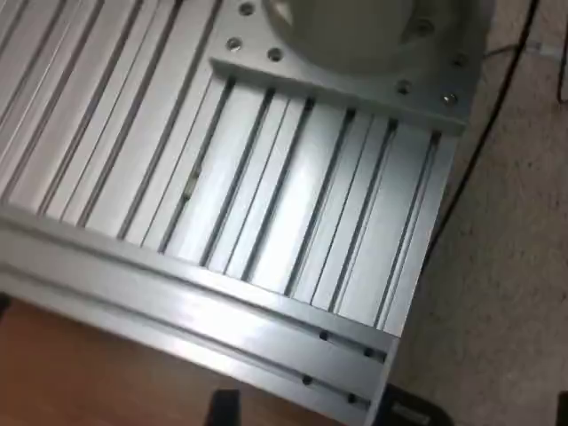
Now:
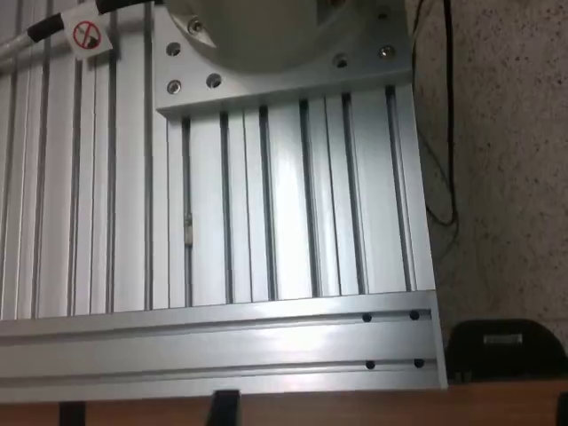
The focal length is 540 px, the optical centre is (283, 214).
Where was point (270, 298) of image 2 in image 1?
[243, 278]
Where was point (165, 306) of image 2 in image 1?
[138, 242]
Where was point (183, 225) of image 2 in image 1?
[188, 176]
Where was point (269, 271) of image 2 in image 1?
[252, 253]
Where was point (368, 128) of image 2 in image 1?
[402, 163]
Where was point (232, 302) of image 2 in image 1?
[204, 265]
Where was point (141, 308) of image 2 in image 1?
[114, 234]
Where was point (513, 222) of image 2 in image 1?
[462, 311]
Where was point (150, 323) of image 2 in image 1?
[116, 252]
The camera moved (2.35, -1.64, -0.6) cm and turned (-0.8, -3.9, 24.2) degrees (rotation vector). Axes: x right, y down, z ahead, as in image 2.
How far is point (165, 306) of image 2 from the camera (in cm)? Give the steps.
Match in image 1: (138, 242)
Lens distortion: small
With the camera's turn undone = (138, 242) rotated by (0.8, 3.9, -24.2) degrees = (198, 283)
Disparity in x = 198 - 165 = 33 px
Pixels from centre = 198 - 283 = -85 px
Depth = (focal length · move right - pixels from centre · move ahead) / disparity = (540 · 2.35 - (-85) · (-0.6)) / 33 = (1269 - 51) / 33 = 1218 / 33 = 36.9 cm
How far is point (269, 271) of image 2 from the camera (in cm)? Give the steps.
Match in image 1: (252, 253)
Lens distortion: small
With the camera's turn undone = (252, 253) rotated by (0.8, 3.9, -24.2) degrees = (305, 247)
Disparity in x = 305 - 269 = 36 px
Pixels from centre = 305 - 283 = 22 px
Depth = (focal length · move right - pixels from centre · move ahead) / disparity = (540 · 2.35 - 22 · (-0.6)) / 36 = (1269 - (-13.2)) / 36 = 1282.2 / 36 = 35.6 cm
